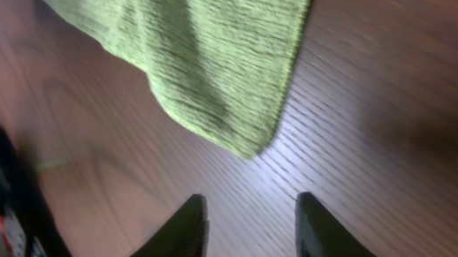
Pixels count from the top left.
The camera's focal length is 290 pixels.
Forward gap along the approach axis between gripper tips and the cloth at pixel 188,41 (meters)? 0.101m forward.
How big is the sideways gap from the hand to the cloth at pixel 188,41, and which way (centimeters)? Just about 3.6cm to the left.
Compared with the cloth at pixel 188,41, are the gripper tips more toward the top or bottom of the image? The gripper tips are nearer the bottom of the image than the cloth at pixel 188,41.
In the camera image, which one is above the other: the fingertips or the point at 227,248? In the camera image, the fingertips are above the point at 227,248.
